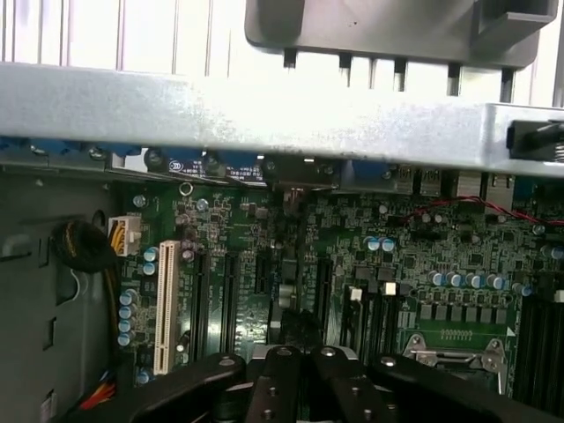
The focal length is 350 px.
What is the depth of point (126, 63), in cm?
24.4
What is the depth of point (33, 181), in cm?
15.3
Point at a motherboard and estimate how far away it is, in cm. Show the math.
Pixel: (418, 278)
Edges: (120, 282), (531, 294)
Apparent span = √((531 − 120)² + (294 − 282)²) = 411 px
Real span ≈ 27.6 cm
Depth = focal length × real span / apparent span = 350 × 27.6 / 411 = 23.5 cm
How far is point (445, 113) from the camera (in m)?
0.08
